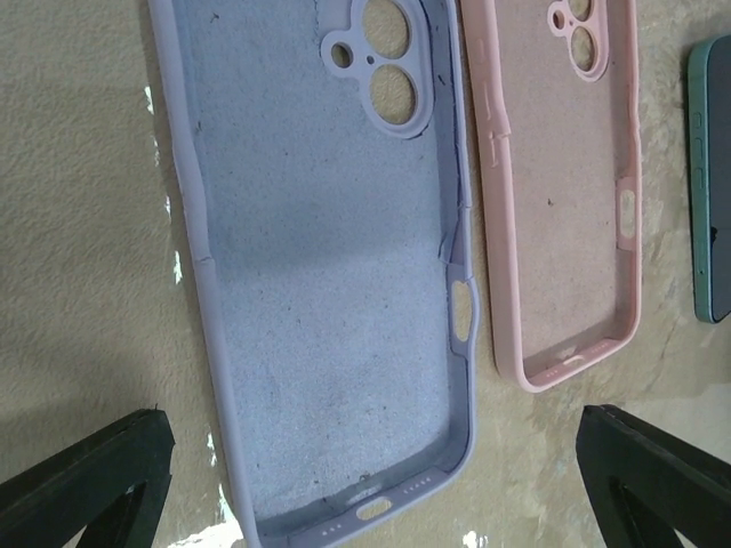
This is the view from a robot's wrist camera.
In terms of distance to the camera, between the lilac case located at x=332, y=285 and the pink case located at x=559, y=194 the larger belongs to the pink case.
In the real scene, the pink case located at x=559, y=194 and the surface at x=677, y=248 are separated by 10 cm, point to point.
The surface at x=396, y=112 sits 13 cm from the camera.
The estimated depth of the surface at x=415, y=481 from the camera is 14 cm.
The surface at x=159, y=298 appears at a camera distance of 10 cm.
The distance between the lens and the surface at x=115, y=293 is 9 cm.
Going straight from the surface at x=159, y=298 to the lilac case located at x=332, y=285 covers 4 cm.
